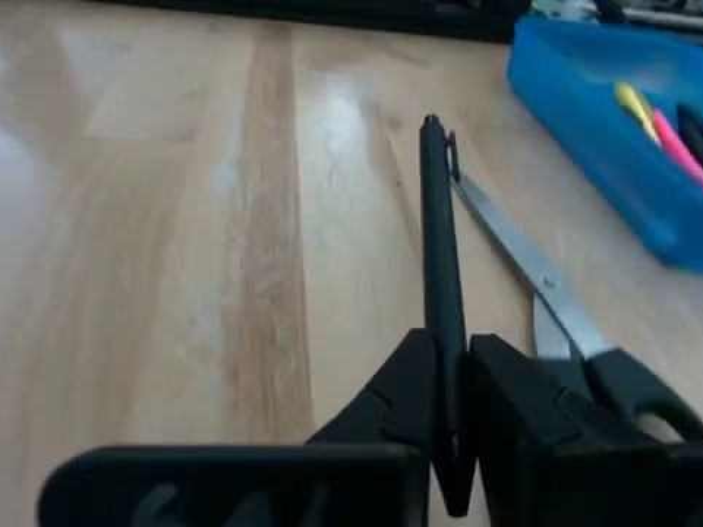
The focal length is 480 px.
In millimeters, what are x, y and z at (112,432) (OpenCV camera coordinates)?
(-59, 42, 122)

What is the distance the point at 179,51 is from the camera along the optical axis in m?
0.292

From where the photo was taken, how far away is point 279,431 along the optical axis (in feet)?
0.411

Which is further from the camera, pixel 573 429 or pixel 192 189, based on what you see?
pixel 192 189

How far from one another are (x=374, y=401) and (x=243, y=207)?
137 mm

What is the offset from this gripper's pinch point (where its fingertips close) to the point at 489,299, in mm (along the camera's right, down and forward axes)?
(28, -6, 58)

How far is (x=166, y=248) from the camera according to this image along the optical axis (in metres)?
0.171

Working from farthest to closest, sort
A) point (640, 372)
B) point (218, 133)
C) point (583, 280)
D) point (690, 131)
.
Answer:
1. point (690, 131)
2. point (218, 133)
3. point (583, 280)
4. point (640, 372)

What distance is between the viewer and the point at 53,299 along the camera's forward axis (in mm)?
151

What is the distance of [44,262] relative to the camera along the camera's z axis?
0.161 metres

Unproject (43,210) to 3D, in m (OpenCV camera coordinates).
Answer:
(-0.109, -0.019, 0.179)

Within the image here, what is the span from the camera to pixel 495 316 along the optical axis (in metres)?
0.159

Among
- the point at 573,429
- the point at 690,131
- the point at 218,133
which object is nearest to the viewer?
the point at 573,429

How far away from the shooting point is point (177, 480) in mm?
36

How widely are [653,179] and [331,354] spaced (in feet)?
0.498

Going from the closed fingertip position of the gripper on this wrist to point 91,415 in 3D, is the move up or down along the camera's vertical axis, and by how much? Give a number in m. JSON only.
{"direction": "down", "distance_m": 0.019}

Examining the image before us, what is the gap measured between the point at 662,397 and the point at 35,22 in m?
0.372

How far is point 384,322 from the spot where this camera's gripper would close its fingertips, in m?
0.048

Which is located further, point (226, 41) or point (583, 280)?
point (226, 41)

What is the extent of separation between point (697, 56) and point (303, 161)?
291 millimetres

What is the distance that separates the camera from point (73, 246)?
0.167 m

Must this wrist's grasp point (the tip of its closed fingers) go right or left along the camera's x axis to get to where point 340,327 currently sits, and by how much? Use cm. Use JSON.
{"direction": "left", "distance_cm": 2.5}

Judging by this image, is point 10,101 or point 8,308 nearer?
point 8,308

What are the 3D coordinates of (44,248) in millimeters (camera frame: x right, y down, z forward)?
(-100, -5, 166)

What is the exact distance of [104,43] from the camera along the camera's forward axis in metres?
0.290

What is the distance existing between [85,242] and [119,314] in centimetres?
3.7

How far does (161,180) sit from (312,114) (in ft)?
0.296
